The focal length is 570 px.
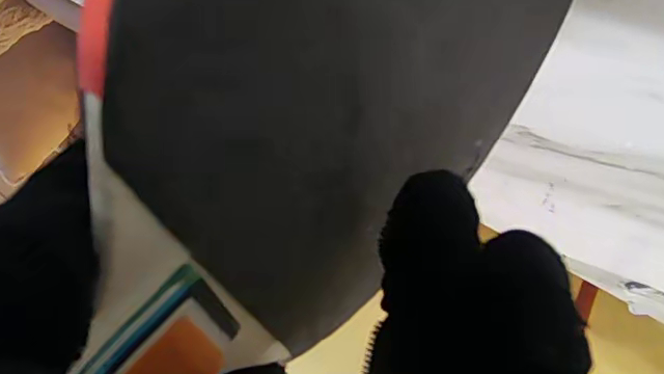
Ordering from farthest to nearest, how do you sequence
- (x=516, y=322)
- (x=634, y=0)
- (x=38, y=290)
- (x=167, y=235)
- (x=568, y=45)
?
(x=568, y=45) > (x=634, y=0) > (x=516, y=322) > (x=167, y=235) > (x=38, y=290)

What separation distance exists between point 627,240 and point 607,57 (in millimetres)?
144

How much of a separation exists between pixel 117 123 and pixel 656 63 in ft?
0.68

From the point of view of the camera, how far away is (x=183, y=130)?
0.08m

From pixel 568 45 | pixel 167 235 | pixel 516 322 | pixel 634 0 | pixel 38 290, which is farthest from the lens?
pixel 568 45

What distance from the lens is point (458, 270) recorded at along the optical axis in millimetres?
109

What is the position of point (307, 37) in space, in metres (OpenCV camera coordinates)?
(-0.004, -0.023, 0.091)

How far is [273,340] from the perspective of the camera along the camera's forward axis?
111 millimetres

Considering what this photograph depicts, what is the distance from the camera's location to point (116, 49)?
68 mm

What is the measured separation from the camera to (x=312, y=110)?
9.8 centimetres

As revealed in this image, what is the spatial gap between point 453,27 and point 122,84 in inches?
2.89

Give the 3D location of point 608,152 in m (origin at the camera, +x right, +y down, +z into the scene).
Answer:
(0.119, -0.014, 0.280)

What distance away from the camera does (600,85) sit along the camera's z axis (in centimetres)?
24.6

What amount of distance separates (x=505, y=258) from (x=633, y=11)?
13.8 cm

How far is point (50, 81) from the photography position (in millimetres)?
706

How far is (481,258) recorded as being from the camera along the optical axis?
0.11 metres

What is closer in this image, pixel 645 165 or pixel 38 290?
pixel 38 290

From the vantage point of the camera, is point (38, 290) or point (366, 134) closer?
point (38, 290)

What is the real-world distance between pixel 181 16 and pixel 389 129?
54 mm

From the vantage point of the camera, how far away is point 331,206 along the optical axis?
11.1 centimetres

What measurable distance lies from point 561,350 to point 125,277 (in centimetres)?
7.4

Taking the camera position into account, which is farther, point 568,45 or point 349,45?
point 568,45

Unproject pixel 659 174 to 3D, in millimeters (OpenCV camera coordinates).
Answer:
(137, -5, 275)
